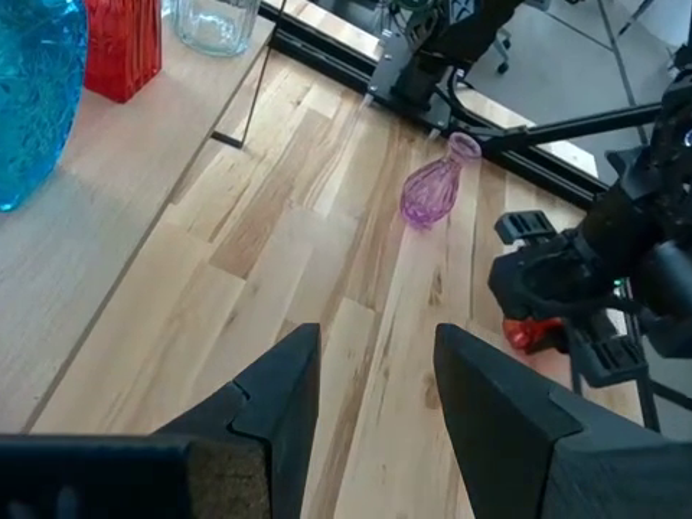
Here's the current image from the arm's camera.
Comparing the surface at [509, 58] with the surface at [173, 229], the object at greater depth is the surface at [509, 58].
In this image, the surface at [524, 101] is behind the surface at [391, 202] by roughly 240.2 cm.
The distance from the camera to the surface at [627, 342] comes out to 39.2 cm.
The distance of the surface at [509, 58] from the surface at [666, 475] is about 372.7 cm.
